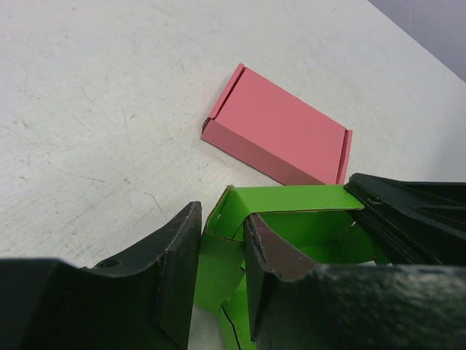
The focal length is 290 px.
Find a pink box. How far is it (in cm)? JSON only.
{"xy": [258, 123], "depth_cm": 24.5}
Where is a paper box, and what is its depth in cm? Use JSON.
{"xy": [316, 225], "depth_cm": 19.2}
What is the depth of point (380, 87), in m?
0.40
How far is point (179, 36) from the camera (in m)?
0.30
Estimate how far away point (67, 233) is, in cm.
17.9
